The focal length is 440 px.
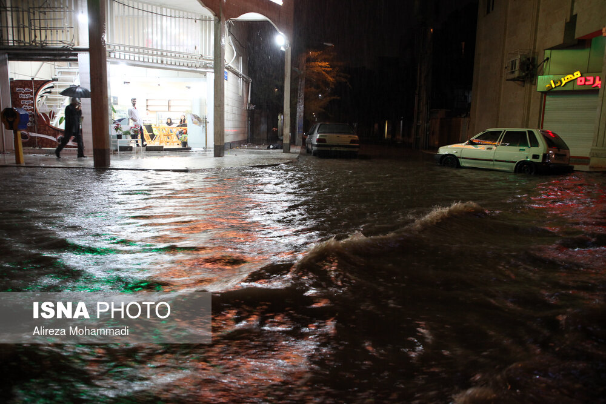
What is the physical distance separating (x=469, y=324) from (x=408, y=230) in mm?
2778

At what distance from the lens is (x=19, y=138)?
44.3 ft

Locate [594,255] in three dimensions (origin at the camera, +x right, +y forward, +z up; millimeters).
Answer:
(3239, 4867, -600)

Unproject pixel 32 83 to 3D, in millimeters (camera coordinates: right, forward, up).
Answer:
(-11219, 18141, 4899)

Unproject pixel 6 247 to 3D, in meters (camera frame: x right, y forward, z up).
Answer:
(-3.18, 4.69, -0.49)

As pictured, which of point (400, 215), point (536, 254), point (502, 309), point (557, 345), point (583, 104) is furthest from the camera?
point (583, 104)

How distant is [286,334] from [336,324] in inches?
14.4

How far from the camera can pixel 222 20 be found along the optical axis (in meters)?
16.6

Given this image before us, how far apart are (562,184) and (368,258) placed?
9.50 meters

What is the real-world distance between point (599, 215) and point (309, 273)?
5785mm

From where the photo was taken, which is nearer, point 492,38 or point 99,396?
point 99,396

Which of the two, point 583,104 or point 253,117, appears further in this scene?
point 253,117

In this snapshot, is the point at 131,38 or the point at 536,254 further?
the point at 131,38

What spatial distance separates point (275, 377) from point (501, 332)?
1592mm

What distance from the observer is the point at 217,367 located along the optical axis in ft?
8.11

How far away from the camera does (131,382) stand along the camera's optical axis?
90.6 inches

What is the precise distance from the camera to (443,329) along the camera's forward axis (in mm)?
2988

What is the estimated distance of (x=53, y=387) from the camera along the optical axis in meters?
2.22

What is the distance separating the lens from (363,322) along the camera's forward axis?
10.0ft

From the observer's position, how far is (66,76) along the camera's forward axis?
59.8ft

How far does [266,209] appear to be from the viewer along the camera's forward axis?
7.31 meters

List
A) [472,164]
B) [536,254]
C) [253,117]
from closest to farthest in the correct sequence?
[536,254] → [472,164] → [253,117]

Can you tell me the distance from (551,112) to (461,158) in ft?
25.8
